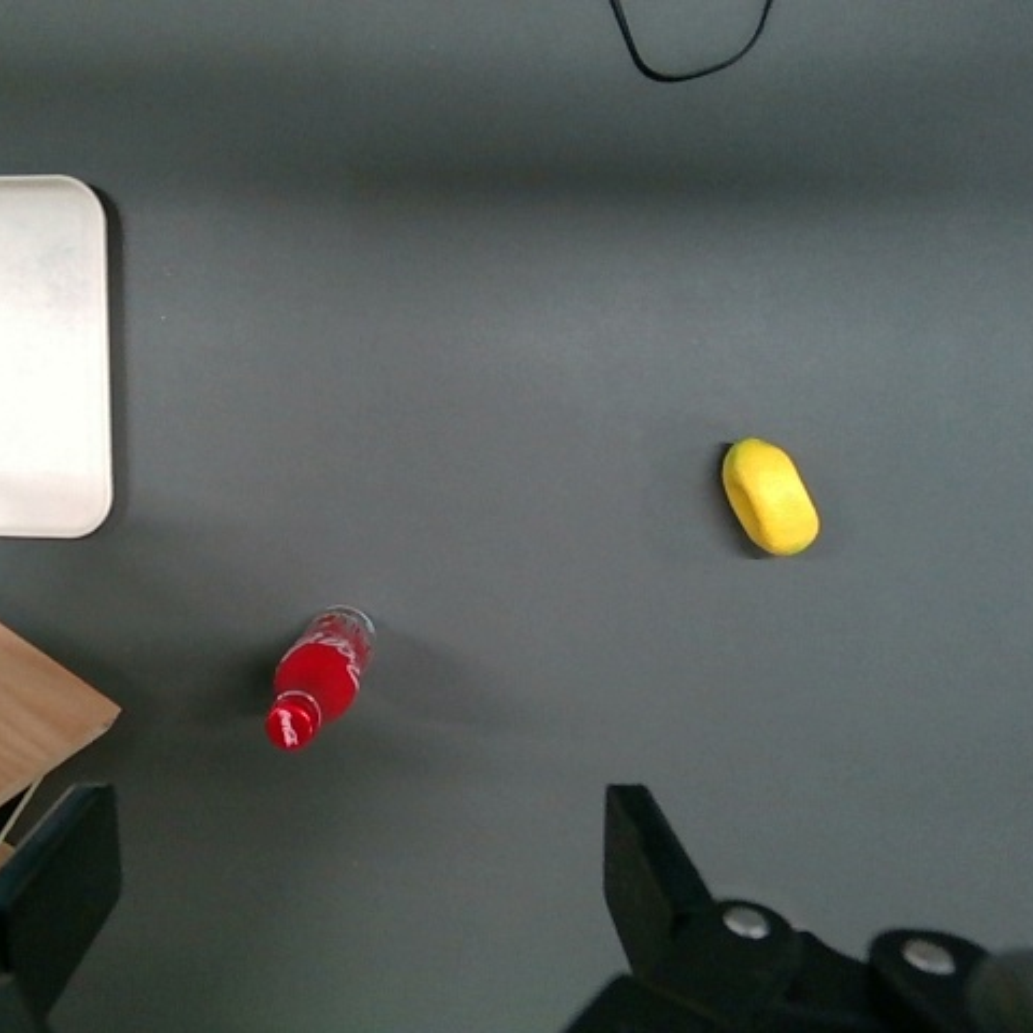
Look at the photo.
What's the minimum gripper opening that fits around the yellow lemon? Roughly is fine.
5 centimetres

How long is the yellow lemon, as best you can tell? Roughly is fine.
9 centimetres

